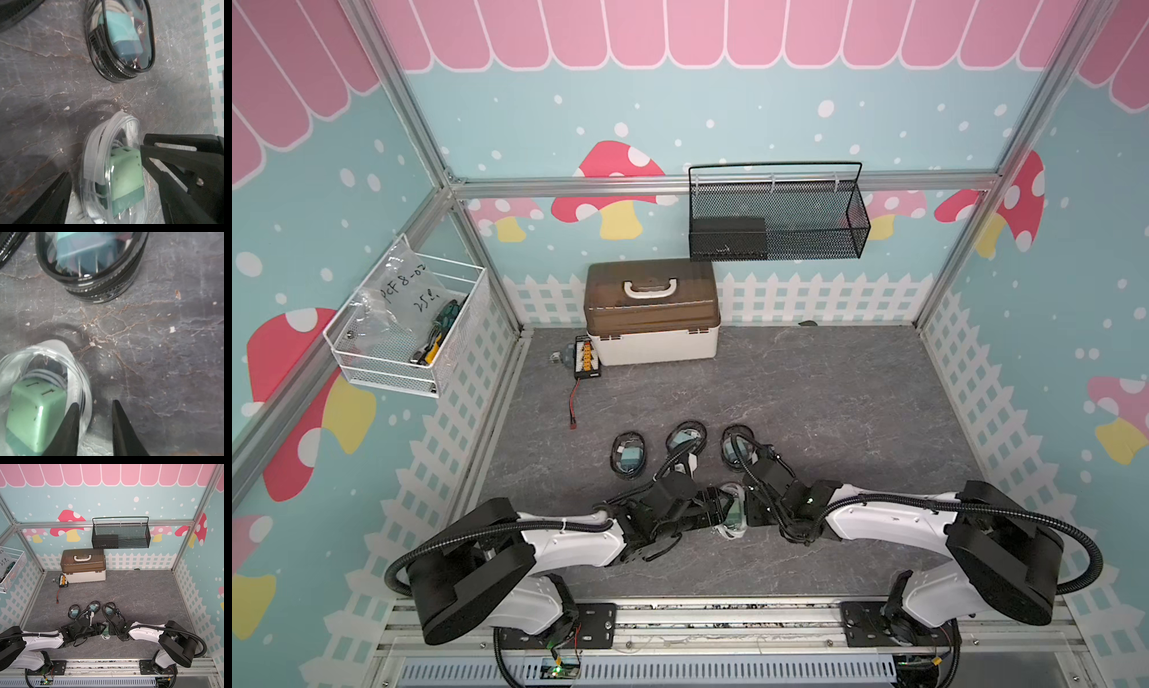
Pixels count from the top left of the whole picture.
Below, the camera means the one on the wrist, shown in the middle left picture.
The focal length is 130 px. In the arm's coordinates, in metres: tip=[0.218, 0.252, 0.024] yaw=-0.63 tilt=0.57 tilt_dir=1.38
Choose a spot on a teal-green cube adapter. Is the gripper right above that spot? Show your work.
Teal-green cube adapter: at (34, 412)
Where the gripper would land: (99, 403)
Gap right in the image ≈ -0.038 m
Gap up in the image ≈ 0.005 m, ignoring height (the point only appears below the landing spot because of the viewpoint)
Image right, in the arm's axes = (cos(yaw), sin(yaw)) = (cos(-0.63), sin(-0.63)) = (0.808, -0.589)
Image up, in the arm's axes = (-sin(yaw), cos(yaw)) = (0.589, 0.808)
Move = gap right × image right + gap up × image up = -0.038 × (0.808, -0.589) + 0.005 × (0.589, 0.808) = (-0.028, 0.026) m
Goal = tip + move = (0.218, 0.252) + (-0.028, 0.026) = (0.190, 0.278) m
Distance to move = √((-0.028)² + 0.026²) = 0.038 m
Lined up (within 0.02 m)? 0.038 ≥ 0.02, so no
